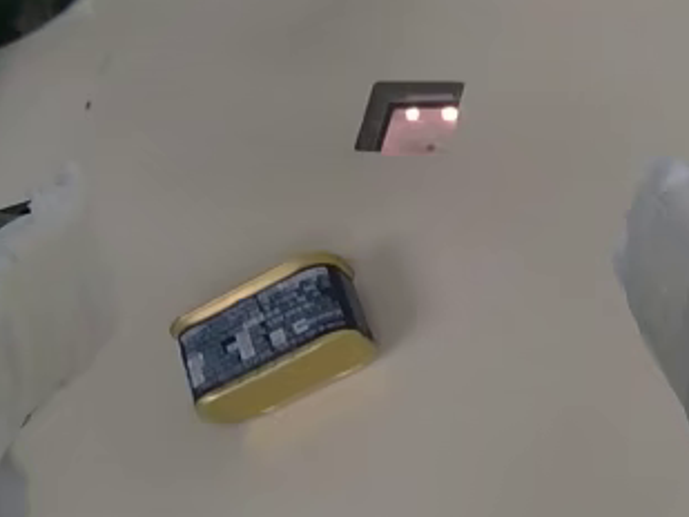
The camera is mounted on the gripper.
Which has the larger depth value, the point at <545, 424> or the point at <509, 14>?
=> The point at <509, 14>
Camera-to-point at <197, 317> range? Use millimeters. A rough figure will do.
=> 471 mm
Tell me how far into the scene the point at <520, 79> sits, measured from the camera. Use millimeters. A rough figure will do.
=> 503 mm
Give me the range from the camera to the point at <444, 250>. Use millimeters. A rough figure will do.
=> 481 mm
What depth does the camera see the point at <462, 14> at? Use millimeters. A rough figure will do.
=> 538 mm
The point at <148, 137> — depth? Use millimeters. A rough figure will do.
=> 610 mm
